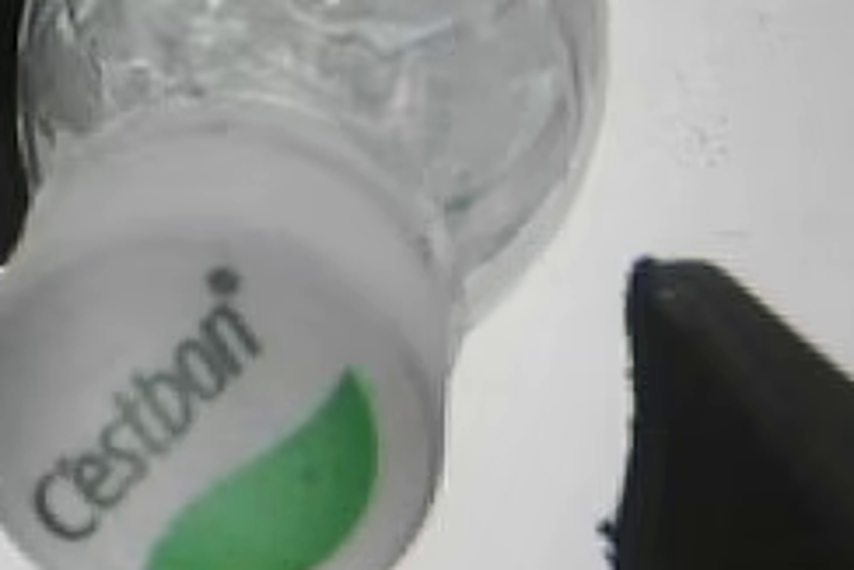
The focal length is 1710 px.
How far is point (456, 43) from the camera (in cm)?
15.7
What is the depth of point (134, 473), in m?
0.107
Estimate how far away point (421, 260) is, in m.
0.111
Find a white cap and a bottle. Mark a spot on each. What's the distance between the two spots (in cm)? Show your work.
White cap: pixel (208, 365), depth ~ 10.5 cm
Bottle: pixel (309, 68), depth ~ 15.1 cm
Difference across the image ~ 1.9 cm
Depth difference = 15.1 - 10.5 = 4.6 cm
Distance = sqrt(difference across the image**2 + depth difference**2) = sqrt(1.9**2 + 4.6**2) = 5.0 cm
